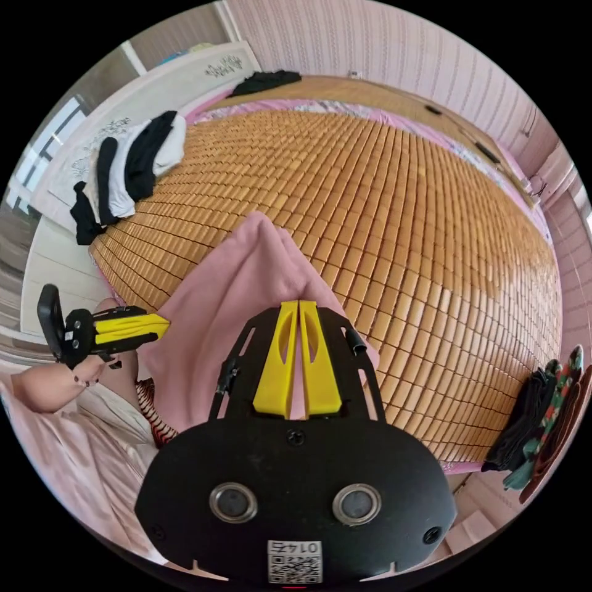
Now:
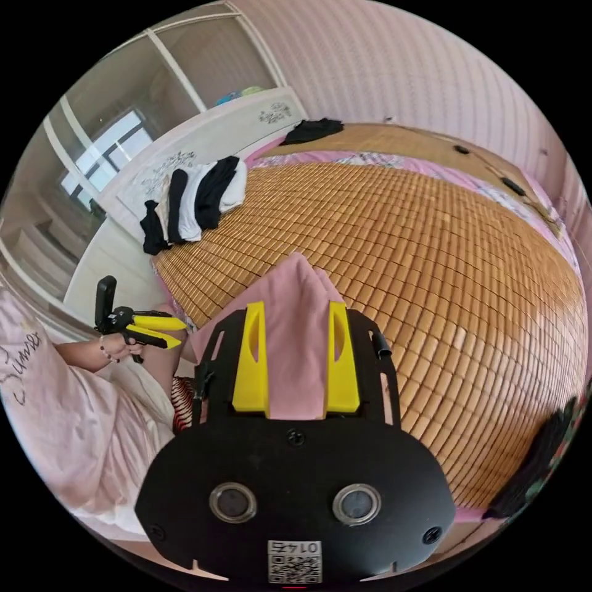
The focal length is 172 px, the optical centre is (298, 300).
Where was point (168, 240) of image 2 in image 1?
[100, 223]
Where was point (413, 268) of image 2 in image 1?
[390, 223]
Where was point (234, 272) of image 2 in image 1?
[174, 245]
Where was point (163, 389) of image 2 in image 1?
[129, 403]
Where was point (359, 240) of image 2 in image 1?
[324, 191]
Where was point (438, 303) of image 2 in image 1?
[421, 263]
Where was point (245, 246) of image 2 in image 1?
[185, 211]
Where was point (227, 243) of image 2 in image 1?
[163, 211]
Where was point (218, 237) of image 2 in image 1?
[153, 206]
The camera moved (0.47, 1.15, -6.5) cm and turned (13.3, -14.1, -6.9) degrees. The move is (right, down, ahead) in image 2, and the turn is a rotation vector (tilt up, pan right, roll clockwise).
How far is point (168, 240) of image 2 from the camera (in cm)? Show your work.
Same point in image 1: (100, 223)
Lens distortion: too large to triangulate
Depth ~ 61.1 cm
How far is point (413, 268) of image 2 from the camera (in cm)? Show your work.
Same point in image 1: (390, 223)
Lens distortion: too large to triangulate
Depth ~ 30.1 cm
